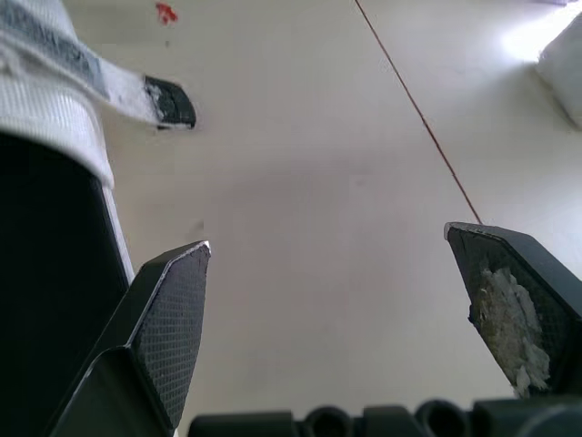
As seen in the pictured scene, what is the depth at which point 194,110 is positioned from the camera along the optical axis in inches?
6.93

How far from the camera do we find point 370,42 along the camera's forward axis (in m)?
0.253

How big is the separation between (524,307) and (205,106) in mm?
161

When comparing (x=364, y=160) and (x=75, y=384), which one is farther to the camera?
(x=364, y=160)

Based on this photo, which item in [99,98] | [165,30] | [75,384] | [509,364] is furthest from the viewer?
[165,30]

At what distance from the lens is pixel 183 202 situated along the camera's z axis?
155 mm

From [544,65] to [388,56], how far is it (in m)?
0.159

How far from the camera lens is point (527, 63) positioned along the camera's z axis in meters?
0.338

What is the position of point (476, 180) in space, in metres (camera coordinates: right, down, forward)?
(0.122, -0.027, 0.237)

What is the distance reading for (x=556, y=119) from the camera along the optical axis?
315 millimetres

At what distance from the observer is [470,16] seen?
0.334m

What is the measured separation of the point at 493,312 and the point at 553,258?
0.017 meters

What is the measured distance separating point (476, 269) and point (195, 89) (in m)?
0.156

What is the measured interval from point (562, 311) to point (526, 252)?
0.016 metres

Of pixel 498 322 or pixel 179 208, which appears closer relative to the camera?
pixel 498 322

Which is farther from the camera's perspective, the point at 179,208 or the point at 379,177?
the point at 379,177

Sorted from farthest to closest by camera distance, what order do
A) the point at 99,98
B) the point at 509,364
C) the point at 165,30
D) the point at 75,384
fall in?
the point at 165,30 > the point at 99,98 > the point at 509,364 > the point at 75,384

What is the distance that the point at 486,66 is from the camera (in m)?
0.304

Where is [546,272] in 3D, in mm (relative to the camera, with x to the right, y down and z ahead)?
(49, 10, 68)

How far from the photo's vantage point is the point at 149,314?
0.067 m

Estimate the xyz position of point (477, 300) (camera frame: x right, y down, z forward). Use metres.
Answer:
(0.045, 0.019, 0.086)

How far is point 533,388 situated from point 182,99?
0.570 ft

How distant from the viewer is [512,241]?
0.259ft
